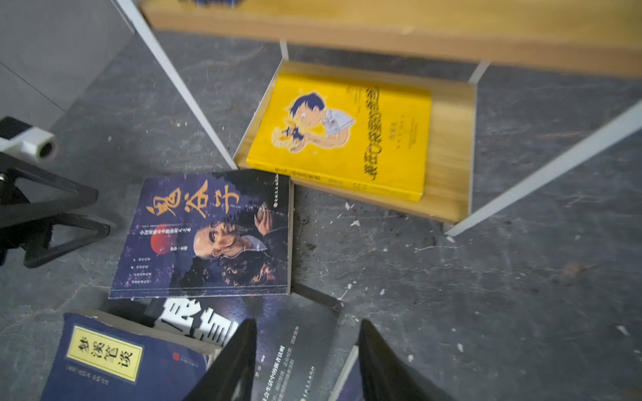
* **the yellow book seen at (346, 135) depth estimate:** 28.0 cm
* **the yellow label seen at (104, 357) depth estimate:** 23.2 cm
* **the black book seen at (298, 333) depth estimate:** 23.2 cm
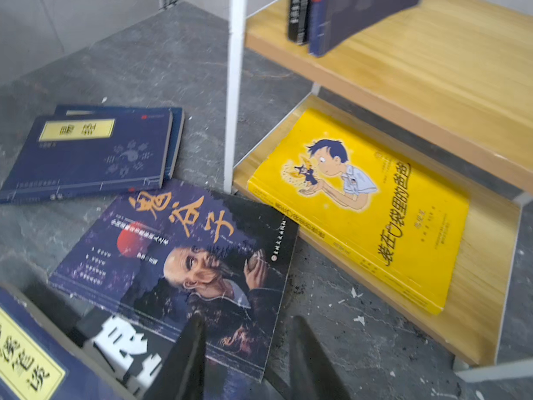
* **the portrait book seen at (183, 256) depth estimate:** 29.0 cm
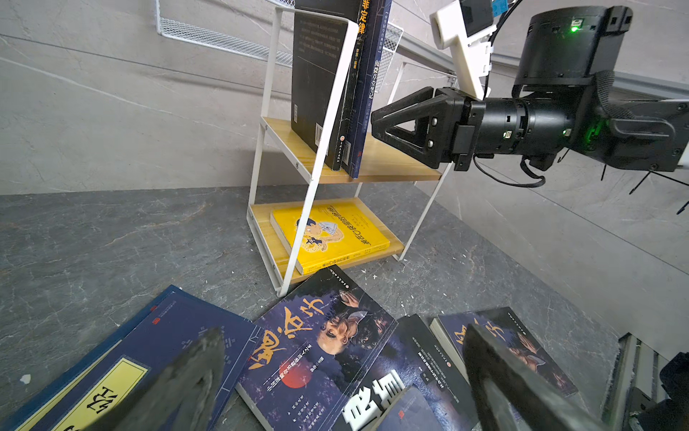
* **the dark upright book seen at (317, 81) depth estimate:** 31.7 cm
